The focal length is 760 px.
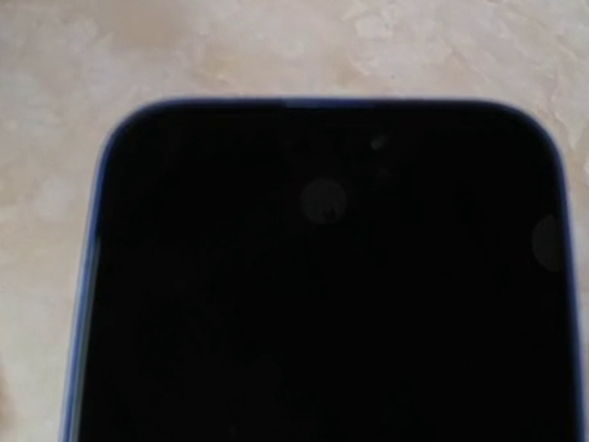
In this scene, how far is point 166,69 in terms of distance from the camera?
312 mm

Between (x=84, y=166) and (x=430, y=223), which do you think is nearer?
(x=430, y=223)

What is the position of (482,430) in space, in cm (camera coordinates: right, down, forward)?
(2.4, 2.7, 9.4)

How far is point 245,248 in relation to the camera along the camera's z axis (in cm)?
10.6

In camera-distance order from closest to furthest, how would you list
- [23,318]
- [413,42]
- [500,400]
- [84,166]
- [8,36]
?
[500,400] < [23,318] < [84,166] < [8,36] < [413,42]

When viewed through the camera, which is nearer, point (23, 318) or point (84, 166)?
point (23, 318)

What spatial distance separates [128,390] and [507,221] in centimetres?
5.7

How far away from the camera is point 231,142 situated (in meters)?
0.11

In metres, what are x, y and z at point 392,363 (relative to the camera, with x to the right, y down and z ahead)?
(0.013, 0.019, 0.098)

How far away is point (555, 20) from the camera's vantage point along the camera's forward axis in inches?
14.46

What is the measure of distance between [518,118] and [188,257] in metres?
0.05

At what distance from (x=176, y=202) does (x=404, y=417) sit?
4.4 cm

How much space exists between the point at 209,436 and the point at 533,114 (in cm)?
27.4

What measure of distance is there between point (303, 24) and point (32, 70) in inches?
4.74

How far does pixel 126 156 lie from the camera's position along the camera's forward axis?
0.369ft

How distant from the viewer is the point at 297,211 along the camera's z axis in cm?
10.8

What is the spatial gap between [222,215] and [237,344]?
19 mm

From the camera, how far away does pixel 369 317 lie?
0.10 metres

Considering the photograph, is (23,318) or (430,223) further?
(23,318)

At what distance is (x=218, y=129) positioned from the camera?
11.3 cm

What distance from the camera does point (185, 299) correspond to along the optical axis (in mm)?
104

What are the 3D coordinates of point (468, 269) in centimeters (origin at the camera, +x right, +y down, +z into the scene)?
(2.4, 0.7, 10.2)

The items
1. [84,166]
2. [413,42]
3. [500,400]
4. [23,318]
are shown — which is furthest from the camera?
[413,42]
